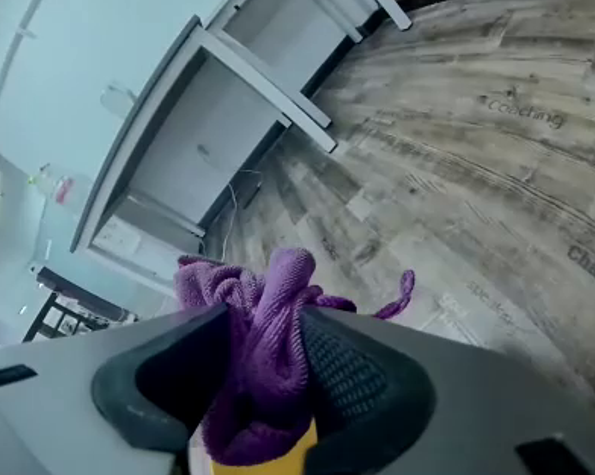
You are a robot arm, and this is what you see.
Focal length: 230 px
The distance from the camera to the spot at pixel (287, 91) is 963 mm.
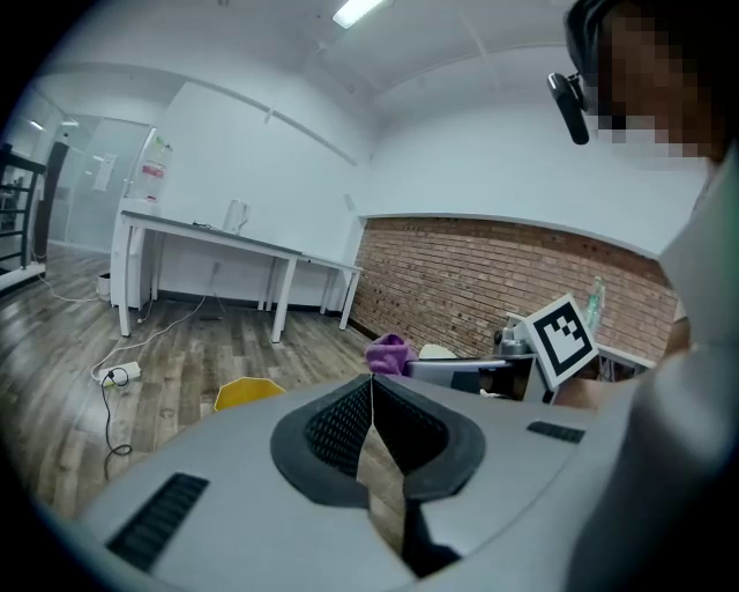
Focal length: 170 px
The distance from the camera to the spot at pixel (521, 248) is 1055 mm.
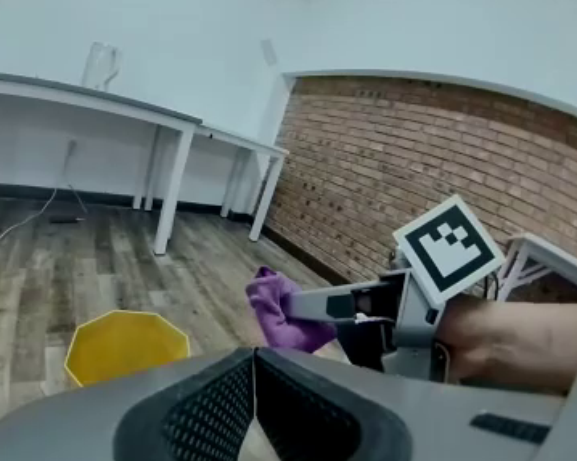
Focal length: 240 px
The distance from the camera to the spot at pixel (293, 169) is 1995 mm.
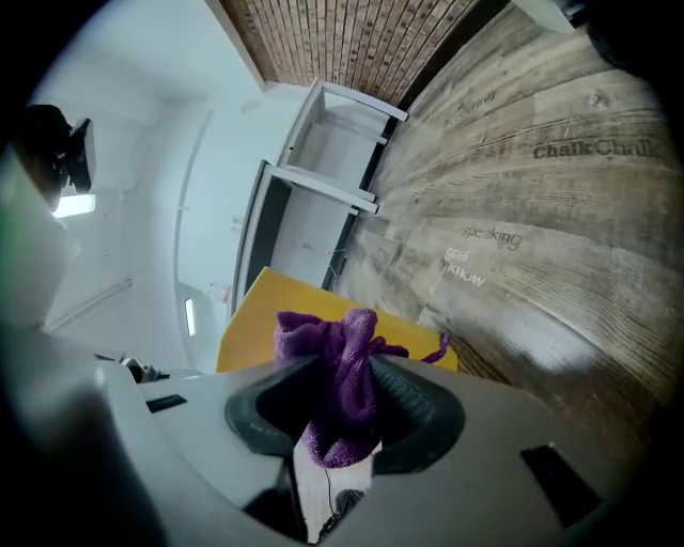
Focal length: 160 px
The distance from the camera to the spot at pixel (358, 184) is 1549 mm.
